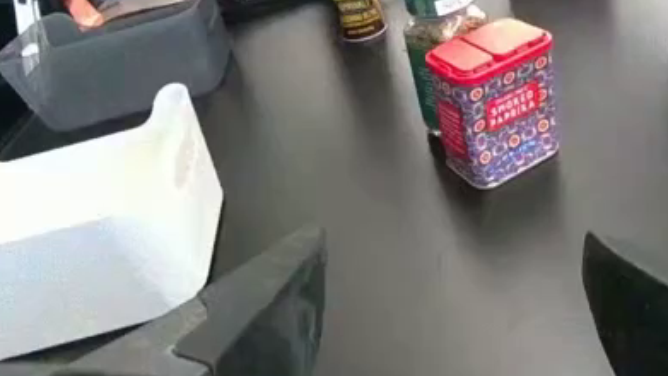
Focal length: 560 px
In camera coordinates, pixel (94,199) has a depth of 16.5 in.
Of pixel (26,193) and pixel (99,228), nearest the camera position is pixel (99,228).
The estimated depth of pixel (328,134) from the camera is 17.2 in.
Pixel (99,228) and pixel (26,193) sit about 7.0 in from each other.
